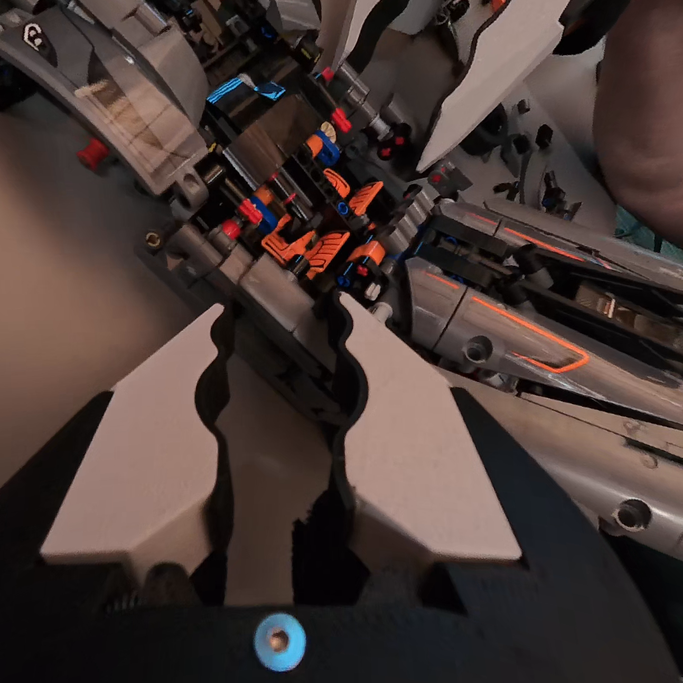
**Give me the range from the camera to the part-built lego car at <127, 69>.**
10.8 cm

**How far is the point at <44, 373> from the point at <128, 100>?**
8.7 cm

**What is the distance between the camera and the point at <630, 237>?**
48.2 cm

